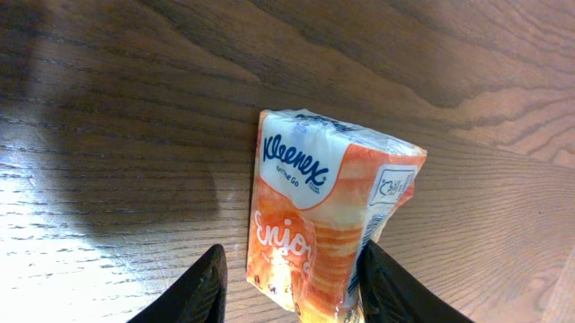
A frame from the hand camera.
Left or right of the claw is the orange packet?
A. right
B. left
A. right
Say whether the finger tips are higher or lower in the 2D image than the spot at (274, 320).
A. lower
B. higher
B. higher
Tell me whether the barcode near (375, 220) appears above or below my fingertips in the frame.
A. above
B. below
A. above
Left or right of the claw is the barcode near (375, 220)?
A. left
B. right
B. right
